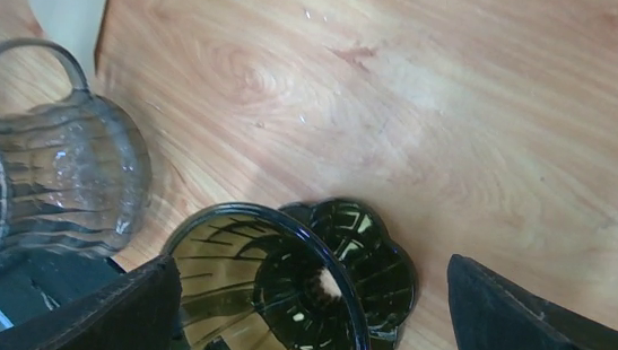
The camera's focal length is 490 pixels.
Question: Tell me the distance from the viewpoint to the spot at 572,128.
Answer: Estimated at 0.204 m.

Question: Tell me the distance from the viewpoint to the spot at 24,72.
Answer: Estimated at 0.381 m.

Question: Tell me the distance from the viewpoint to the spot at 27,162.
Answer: Estimated at 0.261 m.

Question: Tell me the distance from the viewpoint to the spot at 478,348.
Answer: Estimated at 0.116 m.

